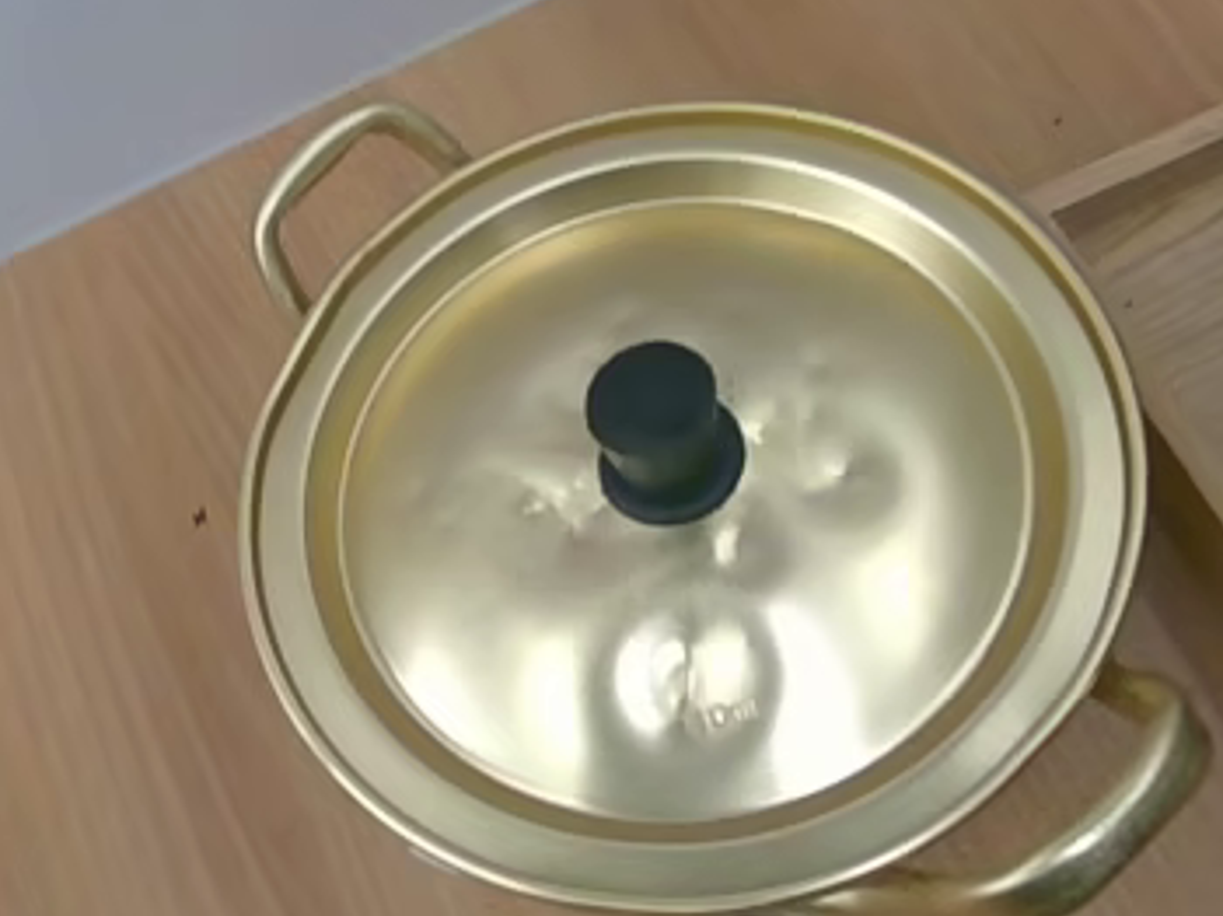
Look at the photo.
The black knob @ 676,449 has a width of 2.2 centimeters.
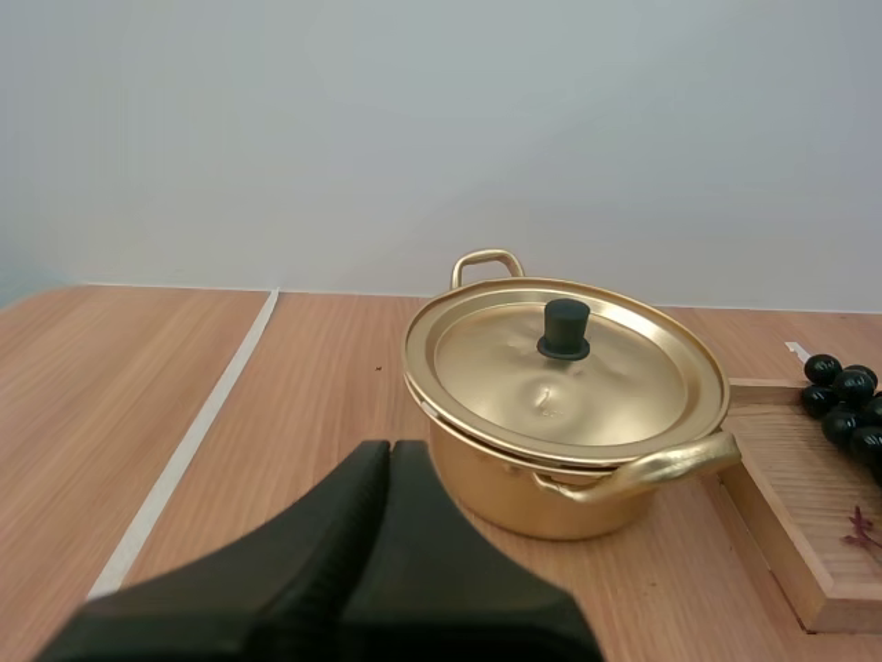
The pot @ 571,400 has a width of 15.4 centimeters.
